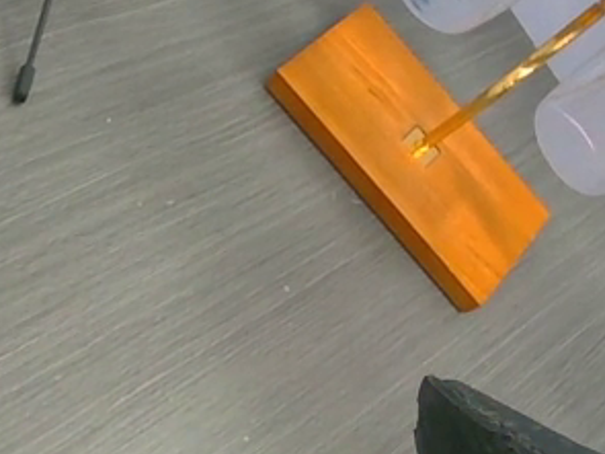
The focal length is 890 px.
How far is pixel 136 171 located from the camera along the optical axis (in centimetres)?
53.8

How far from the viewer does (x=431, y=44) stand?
738 millimetres

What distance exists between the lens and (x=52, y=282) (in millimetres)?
478

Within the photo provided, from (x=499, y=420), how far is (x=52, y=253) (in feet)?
1.32

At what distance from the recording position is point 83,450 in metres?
0.45

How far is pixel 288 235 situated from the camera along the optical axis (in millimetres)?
582

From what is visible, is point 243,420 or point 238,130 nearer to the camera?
point 243,420

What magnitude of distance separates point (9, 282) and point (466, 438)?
1.255 ft

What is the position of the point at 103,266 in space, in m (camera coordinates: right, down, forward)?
(-0.115, 0.022, 0.499)

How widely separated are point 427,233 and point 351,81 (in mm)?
119

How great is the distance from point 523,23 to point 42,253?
20.36 inches

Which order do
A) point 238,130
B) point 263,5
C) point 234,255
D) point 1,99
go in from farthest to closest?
point 263,5 → point 238,130 → point 234,255 → point 1,99

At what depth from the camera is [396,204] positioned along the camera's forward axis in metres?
0.62

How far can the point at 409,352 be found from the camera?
59.7cm

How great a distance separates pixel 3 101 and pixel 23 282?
0.11m

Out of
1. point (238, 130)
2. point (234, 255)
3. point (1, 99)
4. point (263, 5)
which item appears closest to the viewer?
point (1, 99)

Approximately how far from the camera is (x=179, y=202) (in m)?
0.55

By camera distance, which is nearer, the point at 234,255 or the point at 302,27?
the point at 234,255

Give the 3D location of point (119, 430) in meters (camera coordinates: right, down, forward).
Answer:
(-0.099, 0.110, 0.465)

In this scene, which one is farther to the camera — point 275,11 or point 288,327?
point 275,11

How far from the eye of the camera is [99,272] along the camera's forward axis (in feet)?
1.63

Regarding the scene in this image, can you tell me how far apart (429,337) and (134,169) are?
0.750 feet

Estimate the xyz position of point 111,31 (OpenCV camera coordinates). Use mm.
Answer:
(-125, -126, 572)
